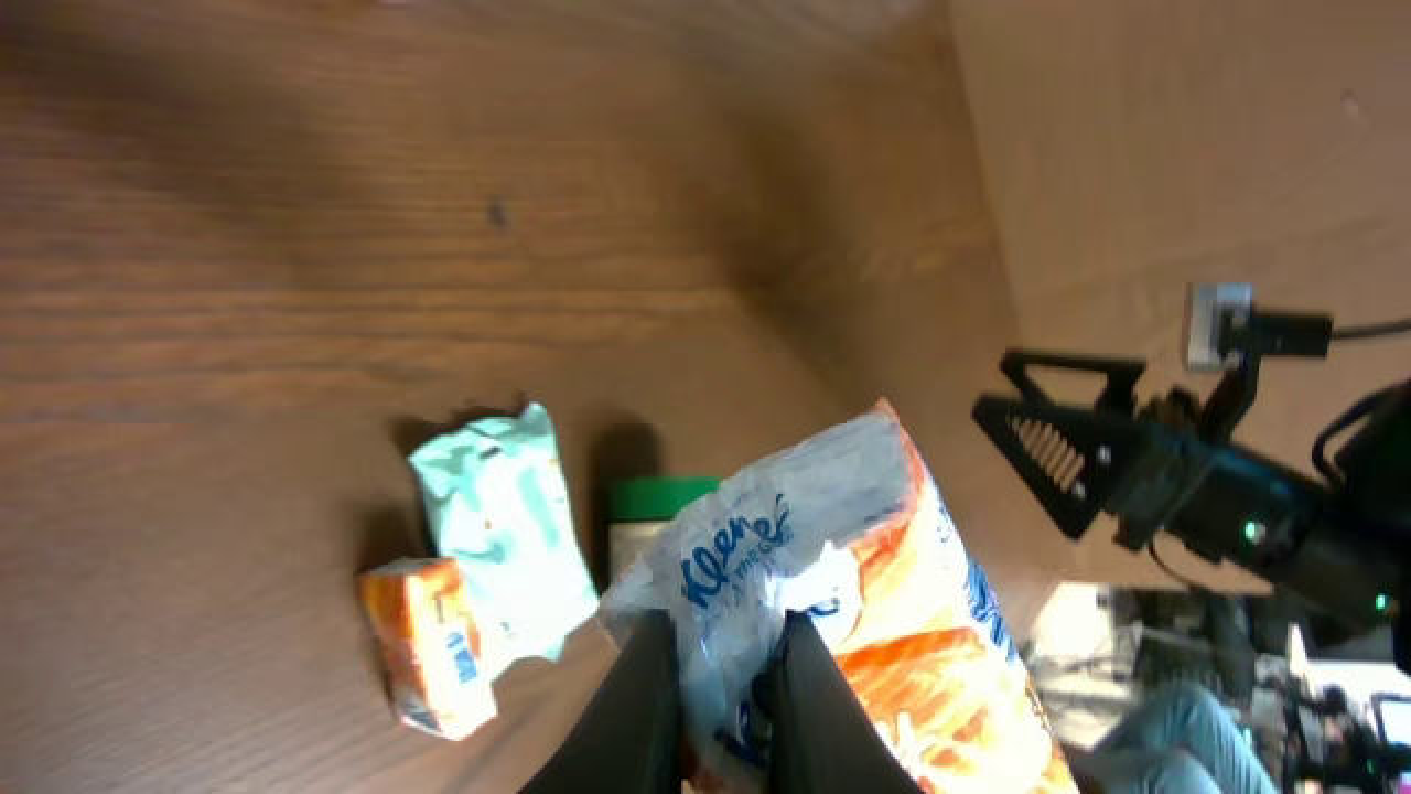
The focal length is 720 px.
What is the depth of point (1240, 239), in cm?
79.2
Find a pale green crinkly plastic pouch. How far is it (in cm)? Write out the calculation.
Position in the image: (488, 466)
Endpoints: (474, 421), (545, 655)
Span in pixels = √((545 − 474)² + (655 − 421)²) = 245 px
Physical span ≈ 12.8 cm
Distance = focal length × physical span / span in pixels = 720 × 12.8 / 245 = 37.6 cm
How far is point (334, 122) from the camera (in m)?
0.349
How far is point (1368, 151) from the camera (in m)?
0.708
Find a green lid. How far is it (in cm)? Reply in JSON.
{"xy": [644, 497], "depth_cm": 40.1}
